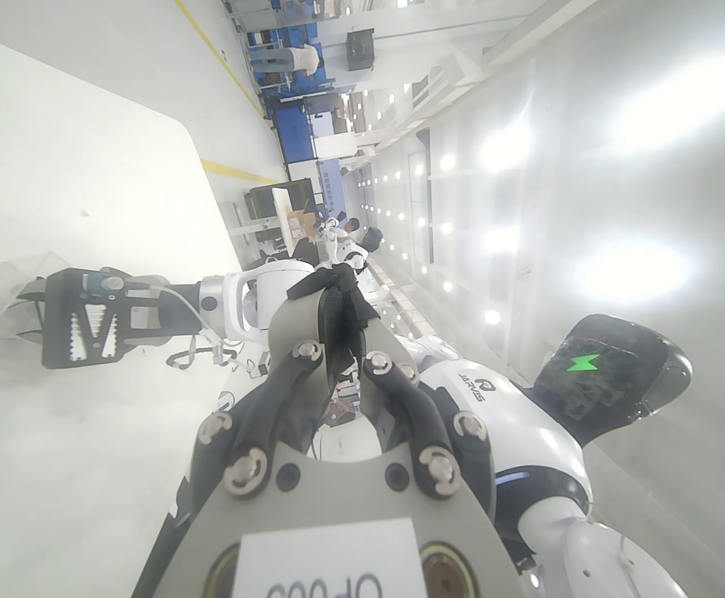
In this picture, how far from the camera is pixel <153, 503>?
Answer:
0.35 metres
What depth would a depth sensor at the camera report for pixel <615, 466>?
Answer:
3.24 metres
What's the z-distance of pixel <111, 584> from the camera?
Answer:
0.28 metres
Please report the distance between the lens and pixel <52, 241>.
Answer:
0.30 metres
Okay, pixel <416, 95> versus pixel <384, 180>: which one's closer to the camera?
Answer:
pixel <416, 95>
Estimate the distance that separates pixel <384, 180> and pixel <615, 466>.
Answer:
6.70 metres
Give me the depth of pixel <337, 204>.
Answer:
6.33 metres
